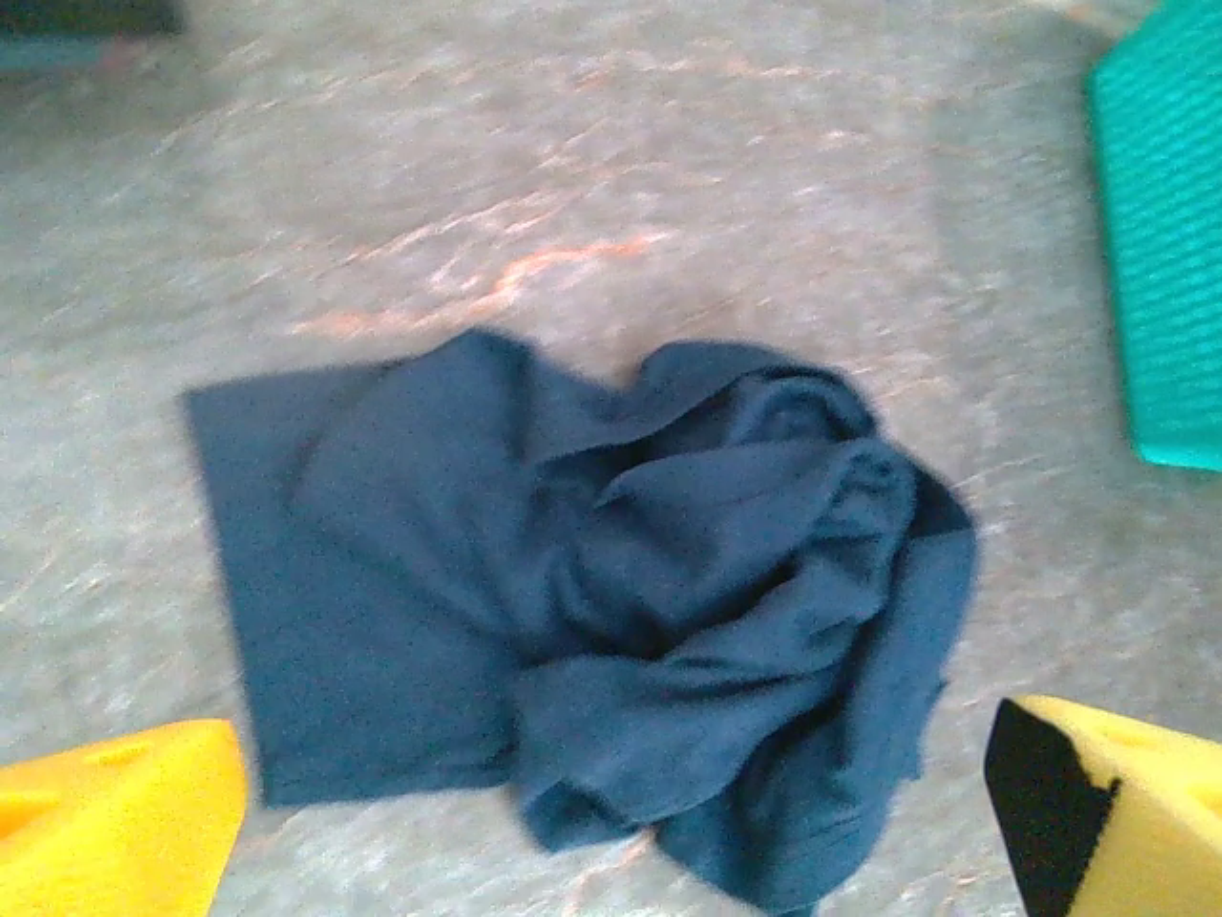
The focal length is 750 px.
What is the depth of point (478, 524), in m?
0.30
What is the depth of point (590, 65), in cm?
36.7
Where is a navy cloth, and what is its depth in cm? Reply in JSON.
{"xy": [663, 602], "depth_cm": 28.2}
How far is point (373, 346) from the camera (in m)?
0.31
